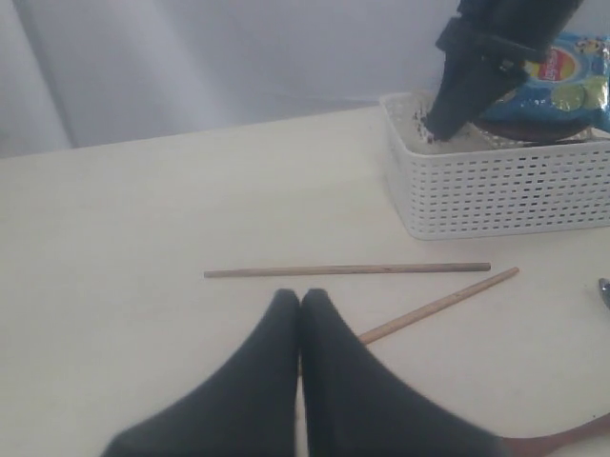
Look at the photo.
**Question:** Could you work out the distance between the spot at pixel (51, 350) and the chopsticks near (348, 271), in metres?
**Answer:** approximately 0.241 m

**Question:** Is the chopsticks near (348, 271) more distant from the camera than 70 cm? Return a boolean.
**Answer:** false

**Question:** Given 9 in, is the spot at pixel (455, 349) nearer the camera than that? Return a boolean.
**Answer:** false

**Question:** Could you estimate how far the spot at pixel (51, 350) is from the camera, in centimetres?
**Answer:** approximately 36.3 cm

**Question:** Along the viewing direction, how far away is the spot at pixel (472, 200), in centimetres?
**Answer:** approximately 40.1 cm

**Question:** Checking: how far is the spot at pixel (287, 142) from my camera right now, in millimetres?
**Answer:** approximately 625 mm

